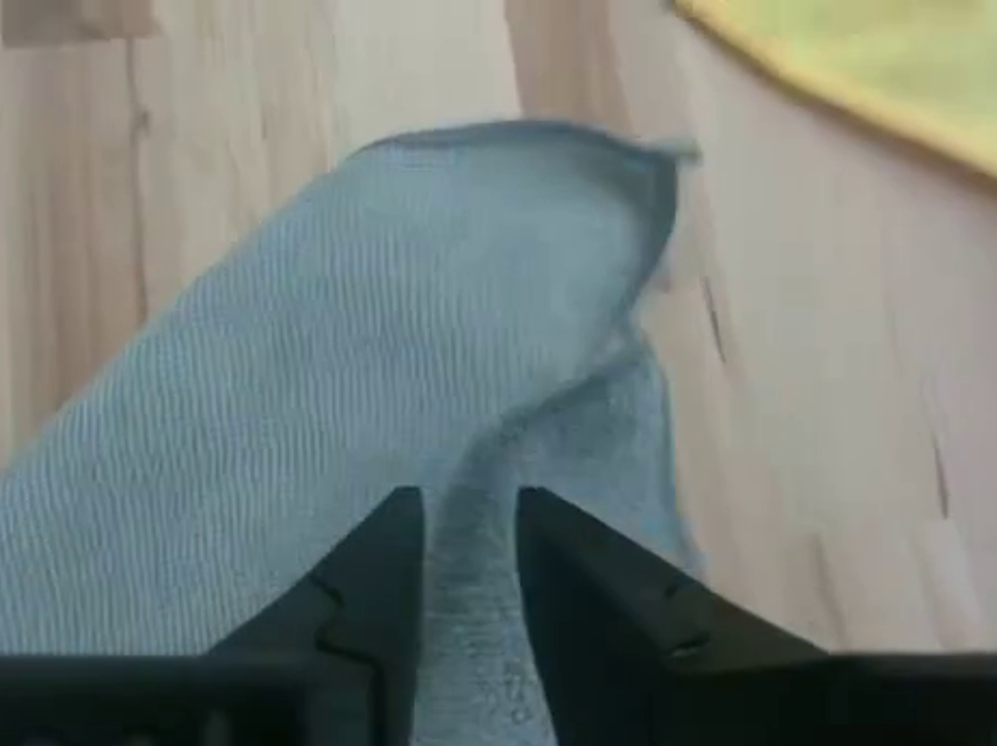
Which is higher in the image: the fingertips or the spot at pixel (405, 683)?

In the image, the fingertips appear higher than the spot at pixel (405, 683).

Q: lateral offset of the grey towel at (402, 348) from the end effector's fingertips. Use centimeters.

From here, 1.1 cm to the left.

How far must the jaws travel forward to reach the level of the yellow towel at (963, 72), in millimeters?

Approximately 96 mm.

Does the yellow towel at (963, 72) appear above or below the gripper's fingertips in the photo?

In the photo, the yellow towel at (963, 72) is above the gripper's fingertips.

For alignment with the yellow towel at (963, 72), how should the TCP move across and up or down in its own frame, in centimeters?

The gripper should go 13.0 cm to the right and 7.0 cm up.

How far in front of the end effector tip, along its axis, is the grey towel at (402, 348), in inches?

Something like 2.2 in.

